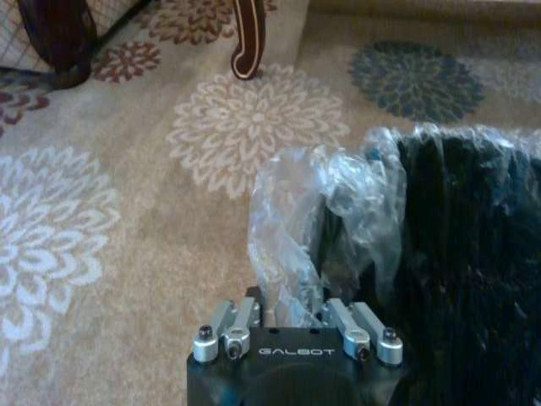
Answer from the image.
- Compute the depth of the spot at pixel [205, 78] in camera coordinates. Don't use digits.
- eight hundred twenty-three millimetres
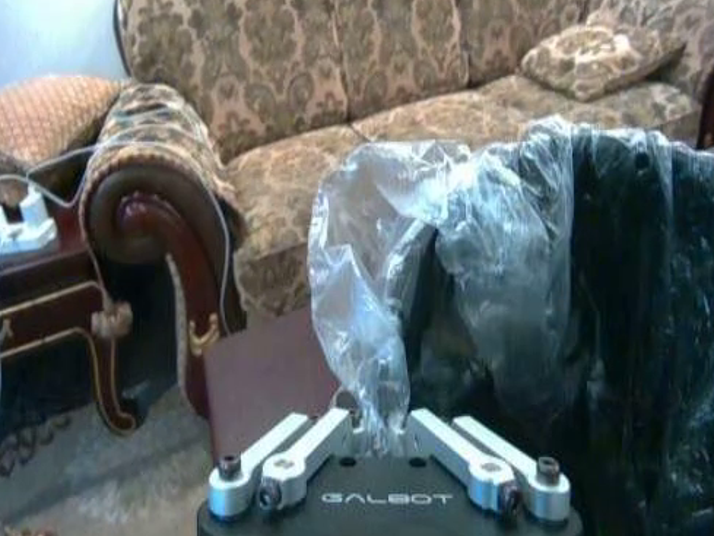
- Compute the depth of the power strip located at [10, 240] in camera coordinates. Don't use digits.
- one thousand one hundred seventy-six millimetres
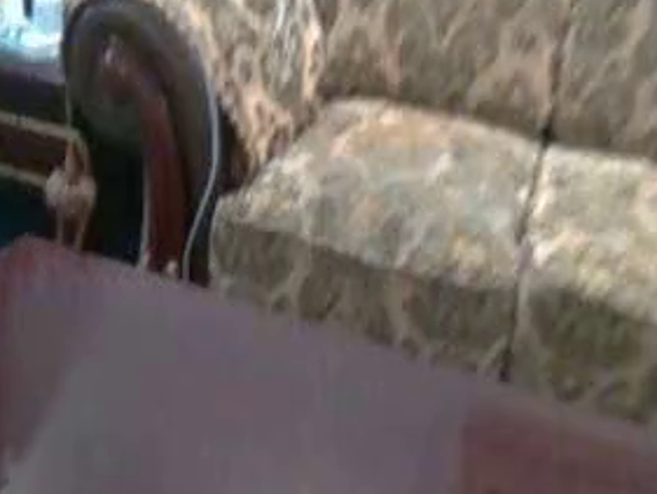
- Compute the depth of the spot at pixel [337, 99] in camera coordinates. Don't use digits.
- one thousand eight hundred millimetres
